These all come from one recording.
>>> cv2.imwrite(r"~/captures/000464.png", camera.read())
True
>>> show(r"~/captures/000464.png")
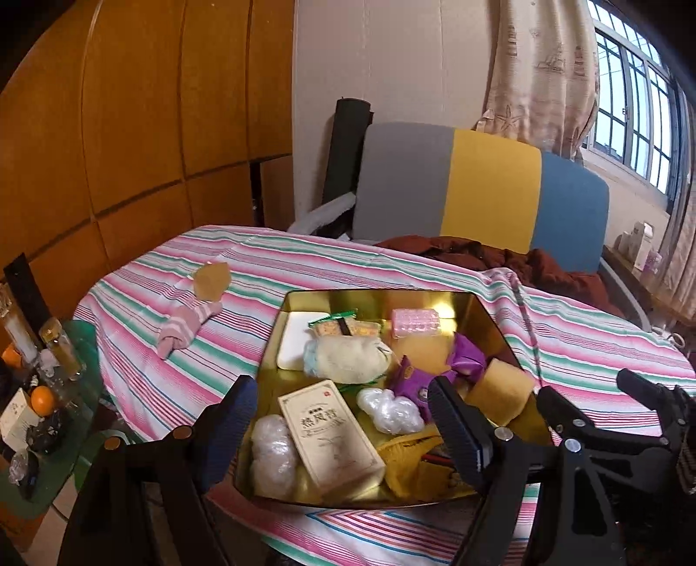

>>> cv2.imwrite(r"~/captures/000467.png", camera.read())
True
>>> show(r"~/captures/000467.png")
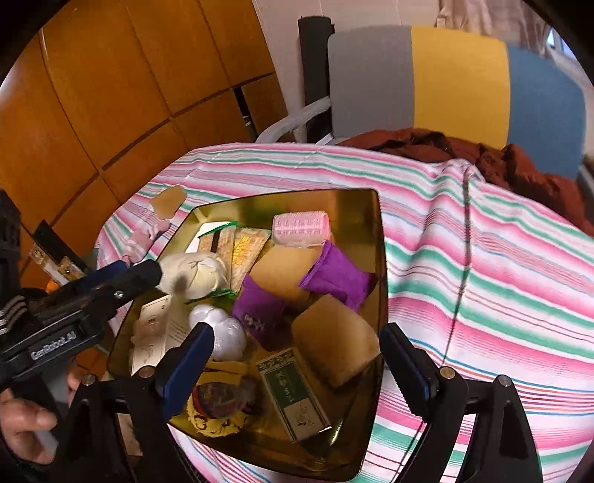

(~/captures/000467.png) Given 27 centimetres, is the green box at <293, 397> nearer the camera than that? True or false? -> True
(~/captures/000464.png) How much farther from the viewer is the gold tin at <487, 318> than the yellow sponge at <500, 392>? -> Depth difference is 11.0 centimetres.
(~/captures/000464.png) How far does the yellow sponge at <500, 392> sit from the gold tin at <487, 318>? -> I'd say 13.6 centimetres.
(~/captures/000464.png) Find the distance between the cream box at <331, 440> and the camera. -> Somewhere near 18.8 centimetres.
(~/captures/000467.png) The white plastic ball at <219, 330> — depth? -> 19.6 centimetres from the camera.
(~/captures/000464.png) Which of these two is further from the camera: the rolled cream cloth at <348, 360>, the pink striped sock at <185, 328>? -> The farther one is the pink striped sock.
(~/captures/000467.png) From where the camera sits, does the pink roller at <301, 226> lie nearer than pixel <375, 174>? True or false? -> True
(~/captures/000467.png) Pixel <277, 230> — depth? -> About 27.2 centimetres.
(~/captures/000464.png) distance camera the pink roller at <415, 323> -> I'd estimate 34.6 centimetres.
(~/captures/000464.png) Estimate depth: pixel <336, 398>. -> Around 22.2 centimetres.
